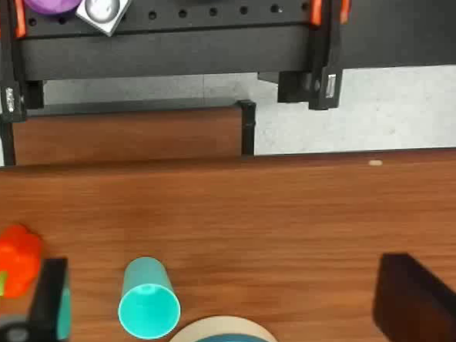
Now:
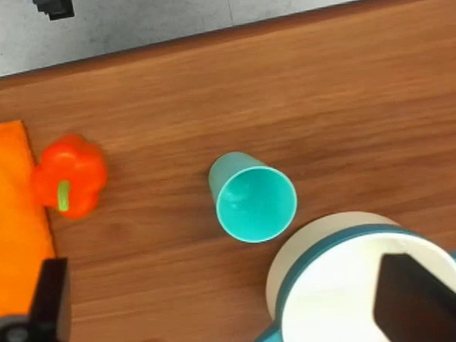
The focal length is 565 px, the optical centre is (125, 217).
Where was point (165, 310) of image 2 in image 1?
out of view
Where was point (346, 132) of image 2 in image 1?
[237, 255]
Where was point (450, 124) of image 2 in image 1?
[318, 261]
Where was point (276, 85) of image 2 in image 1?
[187, 211]
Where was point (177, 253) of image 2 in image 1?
[93, 326]
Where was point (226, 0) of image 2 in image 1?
hidden
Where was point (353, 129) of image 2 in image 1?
[242, 253]
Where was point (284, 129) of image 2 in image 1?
[189, 245]
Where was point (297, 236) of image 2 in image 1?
[189, 329]
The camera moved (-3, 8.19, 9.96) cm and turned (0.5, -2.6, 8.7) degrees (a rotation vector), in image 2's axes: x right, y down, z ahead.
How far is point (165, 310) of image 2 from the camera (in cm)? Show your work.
In image 1: out of view, so can't triangulate
Depth by eye ≈ 45.1 cm
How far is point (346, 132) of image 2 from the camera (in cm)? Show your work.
In image 1: (237, 255)
Lens distortion: small
With the camera's turn undone = (237, 255) rotated by (-0.5, 2.6, -8.7) degrees = (269, 241)
Disparity in y = 241 - 132 = 109 px
Pixels from centre = 241 - 217 = 24 px
Depth = (focal length × move down - pixels from centre × move ahead) / disparity = (565 × 8.19 - 24 × 9.96) / 109 = (4627.35 - 239.04) / 109 = 4388.31 / 109 = 40.3 cm
